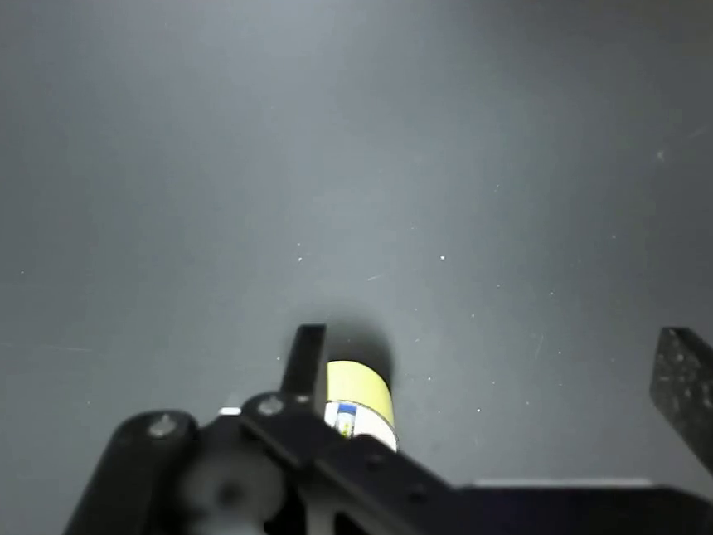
- So how far away from us is the surface at column 621, row 289 in this picture? Use cm. Digits only.
= 51.9
- Has the surface at column 119, row 527 got more than 10 centimetres of space between it and the camera? (Y/N)
= N
- What depth would a depth sensor at the camera report for the surface at column 330, row 144? Use cm. Digits only.
= 49.0
- So how far is the surface at column 494, row 275 from the surface at column 123, row 92? Use cm. Digits only.
= 33.3
- depth of the surface at column 494, row 275
Use cm. Digits only.
= 51.8
